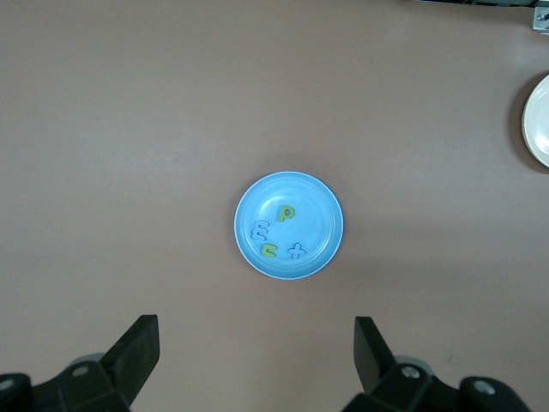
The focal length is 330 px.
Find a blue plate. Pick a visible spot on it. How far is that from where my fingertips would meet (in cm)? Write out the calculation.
Where the fingertips would meet: at (256, 335), depth: about 16.4 cm
Blue plate: at (317, 215), depth: about 63.1 cm
Forward = object depth - fingertip depth = 63.1 - 16.4 = 46.7 cm
Right of the fingertips: about 8.7 cm
Down from the fingertips: about -5.2 cm
Straight-line distance = sqrt(forward^2 + right^2 + down^2) = sqrt(46.7^2 + 8.7^2 + (-5.2)^2) = 47.8 cm
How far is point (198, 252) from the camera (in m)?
0.63
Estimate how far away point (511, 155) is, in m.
0.64
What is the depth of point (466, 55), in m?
0.63
